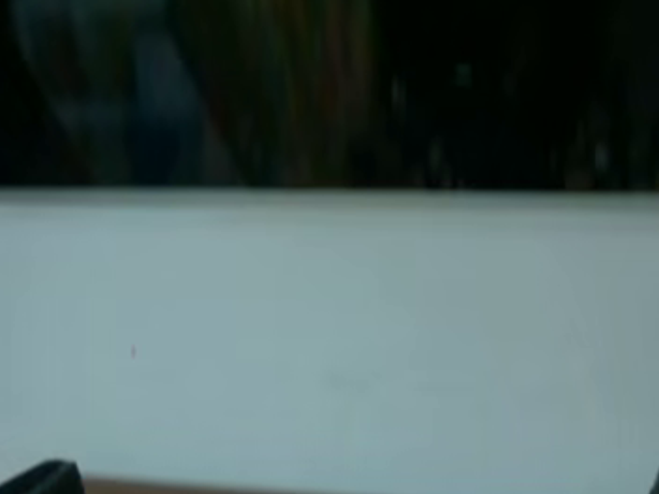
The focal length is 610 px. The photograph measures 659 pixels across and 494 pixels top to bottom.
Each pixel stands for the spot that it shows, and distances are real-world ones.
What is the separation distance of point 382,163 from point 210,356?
13.47 inches

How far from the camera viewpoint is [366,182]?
714 mm

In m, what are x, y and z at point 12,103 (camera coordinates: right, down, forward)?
(-0.394, -0.177, 0.782)

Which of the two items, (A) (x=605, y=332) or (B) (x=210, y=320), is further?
(B) (x=210, y=320)

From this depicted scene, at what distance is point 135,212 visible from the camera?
0.783 m

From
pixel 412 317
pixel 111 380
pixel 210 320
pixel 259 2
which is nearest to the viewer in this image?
pixel 259 2

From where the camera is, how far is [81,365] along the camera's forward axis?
853 millimetres

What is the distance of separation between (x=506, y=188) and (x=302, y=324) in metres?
0.301

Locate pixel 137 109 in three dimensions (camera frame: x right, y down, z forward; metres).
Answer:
(-0.229, -0.164, 0.749)

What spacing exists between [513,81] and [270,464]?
1.905 feet

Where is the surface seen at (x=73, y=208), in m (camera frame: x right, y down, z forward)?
(-0.327, -0.048, 0.799)

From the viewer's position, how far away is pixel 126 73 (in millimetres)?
741

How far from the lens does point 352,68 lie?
0.685m

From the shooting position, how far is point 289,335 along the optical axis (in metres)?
0.781

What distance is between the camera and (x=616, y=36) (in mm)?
622

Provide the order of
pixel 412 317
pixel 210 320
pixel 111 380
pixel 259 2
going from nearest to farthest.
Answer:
pixel 259 2 < pixel 412 317 < pixel 210 320 < pixel 111 380

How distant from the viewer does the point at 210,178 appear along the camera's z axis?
751 millimetres

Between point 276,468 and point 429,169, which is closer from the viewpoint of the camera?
point 429,169

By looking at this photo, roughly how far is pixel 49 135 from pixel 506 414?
0.670 m

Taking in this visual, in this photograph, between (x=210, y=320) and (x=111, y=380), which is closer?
(x=210, y=320)

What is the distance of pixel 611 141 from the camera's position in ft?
2.120

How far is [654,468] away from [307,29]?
0.670 meters

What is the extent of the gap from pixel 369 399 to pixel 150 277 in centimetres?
32.5
